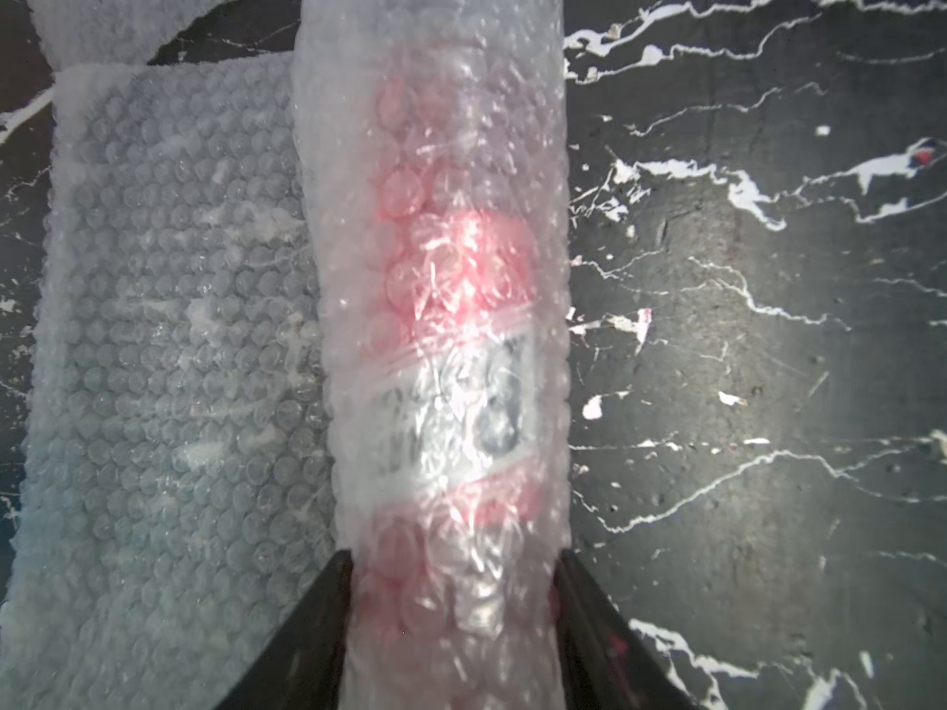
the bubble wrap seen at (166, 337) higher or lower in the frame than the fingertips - higher
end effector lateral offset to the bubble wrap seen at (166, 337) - left by 124mm
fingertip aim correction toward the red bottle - left by 0mm and up by 57mm
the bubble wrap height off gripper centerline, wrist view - up by 15mm
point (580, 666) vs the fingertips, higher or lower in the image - lower
